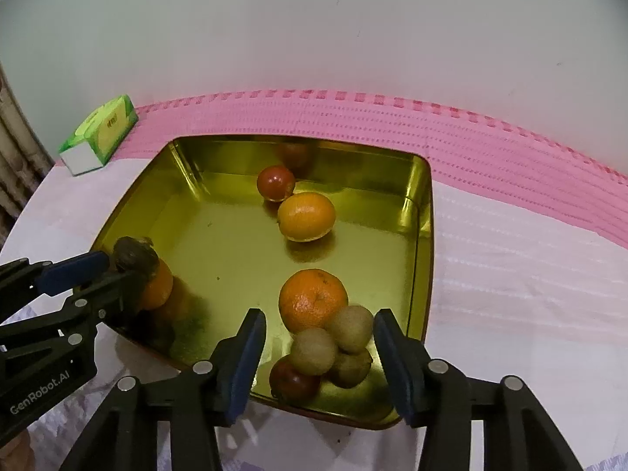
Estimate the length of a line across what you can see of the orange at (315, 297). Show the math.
True size ≈ 3.9 cm
Edge pixels: (278, 305), (346, 292)
Size in pixels = √((346 − 278)² + (305 − 292)²) = 69 px
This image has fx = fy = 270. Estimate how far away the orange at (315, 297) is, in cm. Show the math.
Depth = focal length × true size ÷ size in pixels = 270 × 3.9 ÷ 69 = 15.3 cm
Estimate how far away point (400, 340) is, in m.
0.090
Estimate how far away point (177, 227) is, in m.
0.219
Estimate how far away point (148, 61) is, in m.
0.316
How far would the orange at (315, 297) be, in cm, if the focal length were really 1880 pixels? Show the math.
Depth = focal length × true size ÷ size in pixels = 1880 × 3.9 ÷ 69 = 106.3 cm
